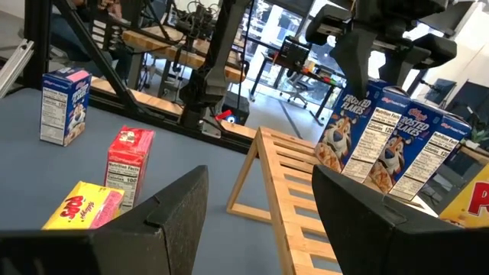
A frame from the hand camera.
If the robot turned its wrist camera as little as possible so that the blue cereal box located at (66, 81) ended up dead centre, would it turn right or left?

left

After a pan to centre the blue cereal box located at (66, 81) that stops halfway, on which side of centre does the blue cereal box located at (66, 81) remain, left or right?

left

